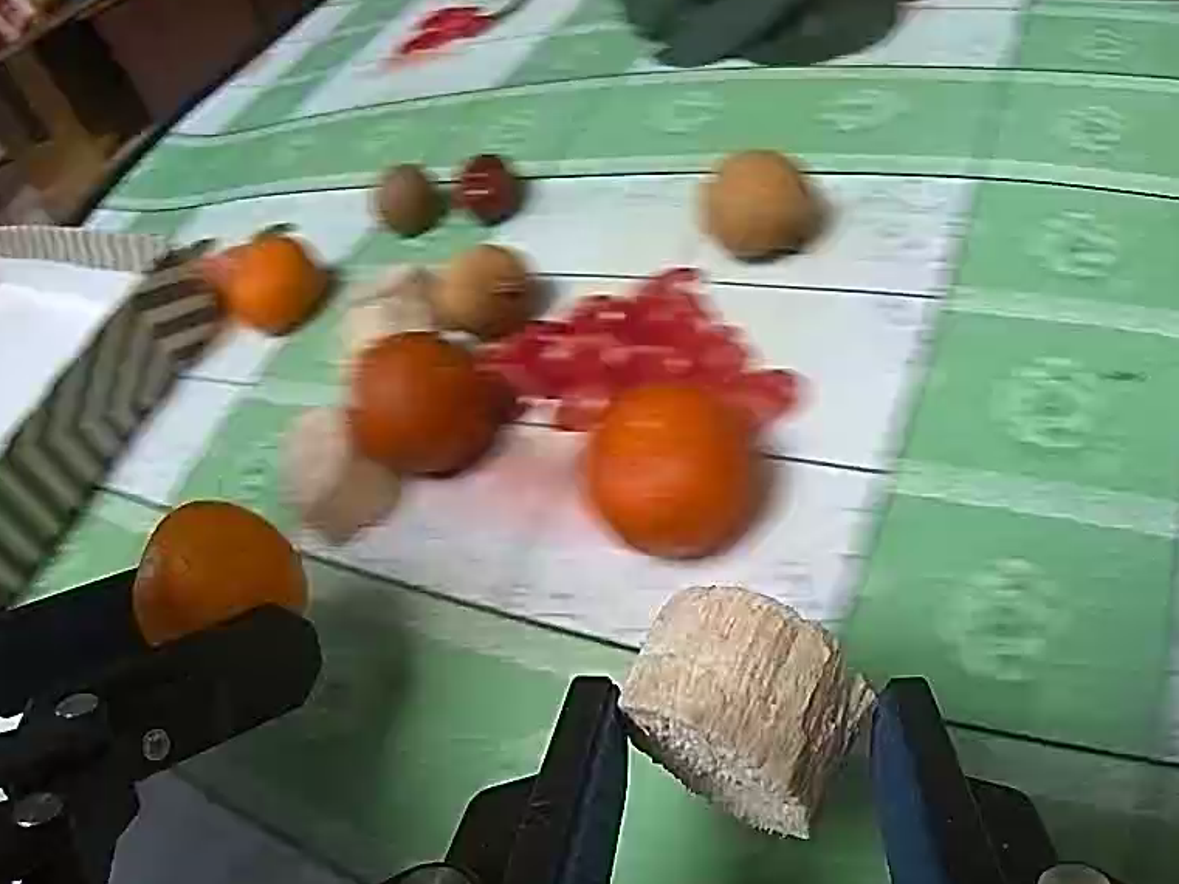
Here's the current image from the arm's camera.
### Would moving the brighter orange at (211, 565) a bit to the right, as the camera sees it, bring it sideways closer to the small brown round fruit at (763, 208)?
A) yes B) no
A

### If the hand sits mid-frame, which side of it, left or right, has more room to spare because of the brighter orange at (211, 565)?
A) right B) left
A

### If you ran a tape measure from the lens to each object, which of the brighter orange at (211, 565) or the small brown round fruit at (763, 208) would give the larger reading?
A) the brighter orange B) the small brown round fruit
B

